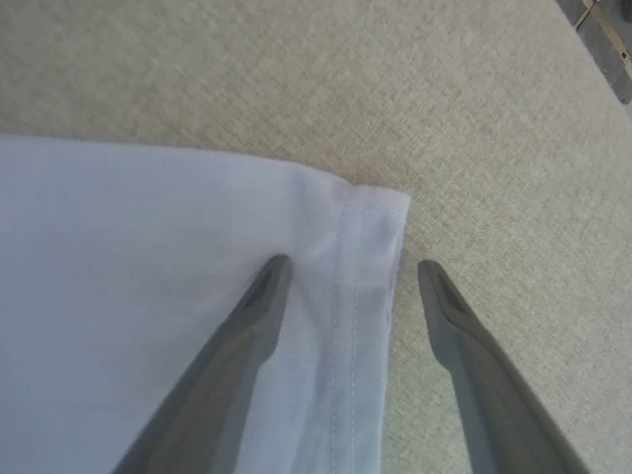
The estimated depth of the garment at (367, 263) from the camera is 9.6 cm.
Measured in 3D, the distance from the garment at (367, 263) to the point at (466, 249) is 4.7 cm.
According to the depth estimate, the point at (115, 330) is 9.2 cm from the camera.
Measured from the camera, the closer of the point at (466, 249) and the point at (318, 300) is the point at (318, 300).
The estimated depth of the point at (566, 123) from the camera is 11.9 cm.
